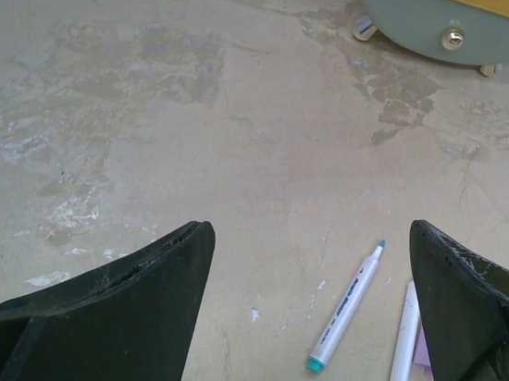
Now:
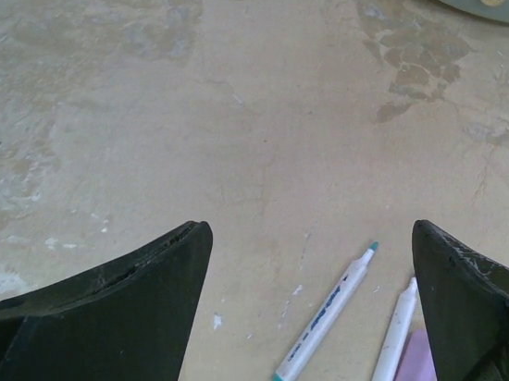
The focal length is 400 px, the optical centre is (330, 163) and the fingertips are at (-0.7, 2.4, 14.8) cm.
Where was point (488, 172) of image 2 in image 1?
[467, 181]
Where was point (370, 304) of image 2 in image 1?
[384, 294]
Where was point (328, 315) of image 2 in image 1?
[350, 303]
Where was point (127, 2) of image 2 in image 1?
[163, 60]
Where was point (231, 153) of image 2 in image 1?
[256, 173]
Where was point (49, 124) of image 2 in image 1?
[104, 156]
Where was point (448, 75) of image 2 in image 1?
[424, 107]
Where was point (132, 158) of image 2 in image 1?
[174, 181]
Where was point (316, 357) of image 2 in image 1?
[343, 342]
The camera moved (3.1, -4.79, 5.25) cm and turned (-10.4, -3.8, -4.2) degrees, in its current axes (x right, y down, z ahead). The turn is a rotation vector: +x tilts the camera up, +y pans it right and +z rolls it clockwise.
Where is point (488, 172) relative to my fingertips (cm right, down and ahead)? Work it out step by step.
Same point in image 1: (467, 181)
Lens distortion: small
Corrected for the turn = (467, 181) rotated by (10.4, 3.8, 4.2) degrees = (499, 119)
Parallax in y = 119 − 172 = -53 px
Pixels from centre = 119 − 163 = -44 px
Depth = (focal length × move down − pixels from centre × move ahead) ÷ parallax = (400 × (-4.79) − (-44) × 5.25) ÷ (-53) = (-1916 − (-231)) ÷ (-53) = -1685 ÷ (-53) = 31.8 cm
Right of the camera = (x − centre x) × depth ÷ focal length = (488 − 330) × 31.8 ÷ 400 = 12.6 cm
Down from the camera = (y − centre y) × depth ÷ focal length = (172 − 163) × 31.8 ÷ 400 = 0.7 cm
From the fingertips = (right, down, depth) − fingertips = (12.6, 0.7, 31.8) − (-0.7, 2.4, 14.8) = (13.3, -1.7, 17.0) cm
Would the fingertips close on that exact spot? no
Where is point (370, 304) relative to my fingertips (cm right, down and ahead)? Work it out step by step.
Same point in image 1: (384, 294)
Lens distortion: small
Corrected for the turn = (384, 294) rotated by (10.4, 3.8, 4.2) degrees = (402, 223)
Parallax in y = 223 − 304 = -81 px
Pixels from centre = 223 − 163 = 60 px
Depth = (focal length × move down − pixels from centre × move ahead) ÷ parallax = (400 × (-4.79) − 60 × 5.25) ÷ (-81) = (-1916 − 315) ÷ (-81) = -2231 ÷ (-81) = 27.5 cm
Right of the camera = (x − centre x) × depth ÷ focal length = (370 − 330) × 27.5 ÷ 400 = 2.8 cm
Down from the camera = (y − centre y) × depth ÷ focal length = (304 − 163) × 27.5 ÷ 400 = 9.7 cm
From the fingertips = (right, down, depth) − fingertips = (2.8, 9.7, 27.5) − (-0.7, 2.4, 14.8) = (3.5, 7.3, 12.7) cm
Would the fingertips close on that exact spot? no
